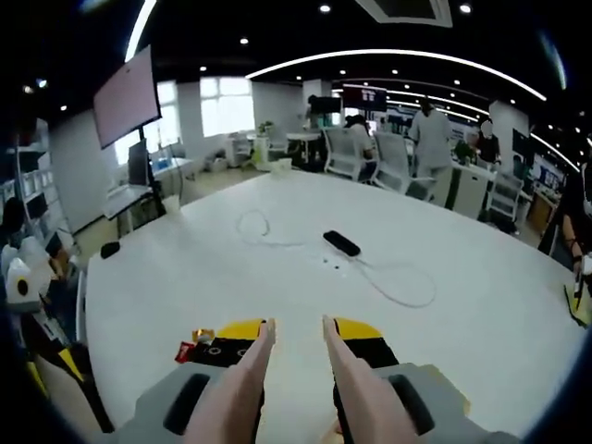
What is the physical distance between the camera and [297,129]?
5663 mm

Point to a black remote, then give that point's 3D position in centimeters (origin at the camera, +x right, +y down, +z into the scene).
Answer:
[341,243], at (10.6, 3.6, 48.2)

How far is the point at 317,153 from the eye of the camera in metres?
3.922

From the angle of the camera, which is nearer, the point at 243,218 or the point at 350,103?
the point at 243,218

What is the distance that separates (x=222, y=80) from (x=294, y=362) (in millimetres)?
5731

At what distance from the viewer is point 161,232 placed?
587mm

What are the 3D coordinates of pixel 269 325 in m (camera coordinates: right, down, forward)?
(-0.016, 0.052, 0.098)

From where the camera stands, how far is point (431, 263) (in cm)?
41.5

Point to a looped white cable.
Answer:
[393, 282]

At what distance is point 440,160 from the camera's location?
1.548 meters

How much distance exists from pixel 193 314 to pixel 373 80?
21.823ft

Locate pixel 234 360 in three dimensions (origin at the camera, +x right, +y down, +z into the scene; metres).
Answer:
(-0.026, 0.052, 0.062)

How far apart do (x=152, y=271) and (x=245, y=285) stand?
0.287 meters

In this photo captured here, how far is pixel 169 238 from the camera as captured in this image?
553 mm

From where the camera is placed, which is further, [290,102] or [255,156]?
[290,102]

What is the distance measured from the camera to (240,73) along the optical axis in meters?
3.929

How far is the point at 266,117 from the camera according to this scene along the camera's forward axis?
4964 millimetres

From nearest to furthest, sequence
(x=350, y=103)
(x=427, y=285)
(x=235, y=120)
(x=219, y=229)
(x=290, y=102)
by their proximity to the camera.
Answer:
(x=427, y=285) < (x=219, y=229) < (x=350, y=103) < (x=235, y=120) < (x=290, y=102)

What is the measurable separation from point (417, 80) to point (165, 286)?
6269 millimetres
